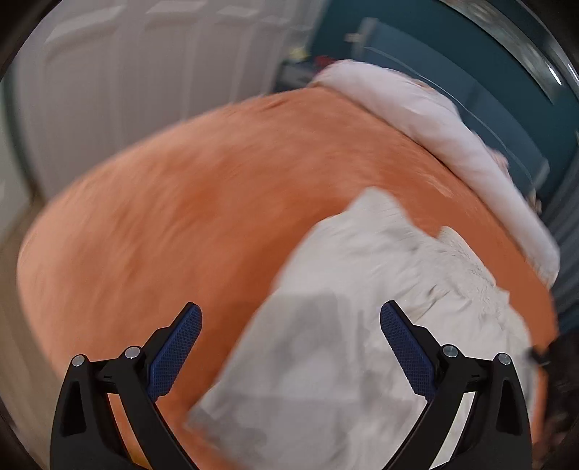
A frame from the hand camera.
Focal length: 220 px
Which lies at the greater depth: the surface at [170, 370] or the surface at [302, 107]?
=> the surface at [302, 107]
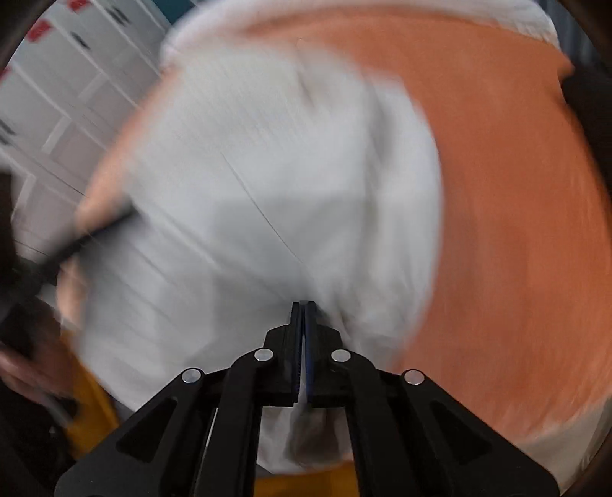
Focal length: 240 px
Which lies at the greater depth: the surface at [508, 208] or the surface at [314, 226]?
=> the surface at [508, 208]
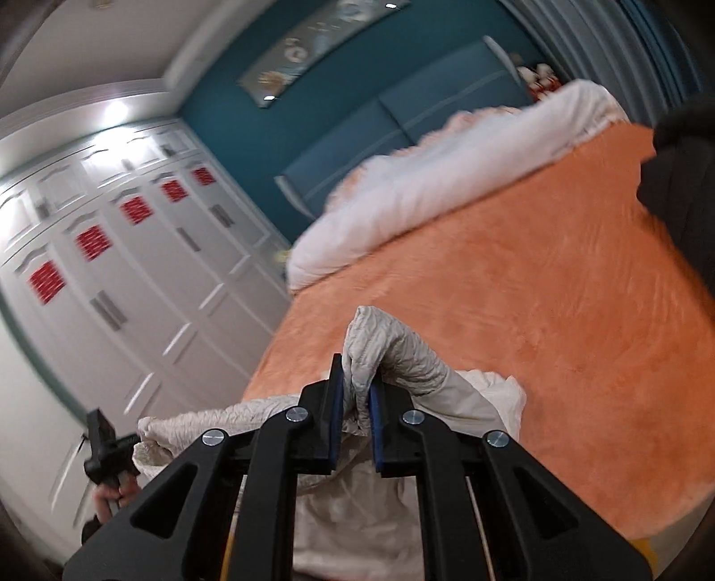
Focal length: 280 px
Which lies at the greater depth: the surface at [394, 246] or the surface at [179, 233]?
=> the surface at [179, 233]
